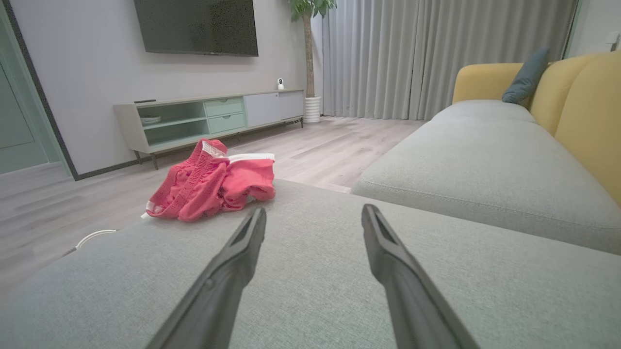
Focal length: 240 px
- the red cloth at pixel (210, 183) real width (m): 0.135
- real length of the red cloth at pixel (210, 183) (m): 0.191
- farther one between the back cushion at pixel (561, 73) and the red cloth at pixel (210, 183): back cushion
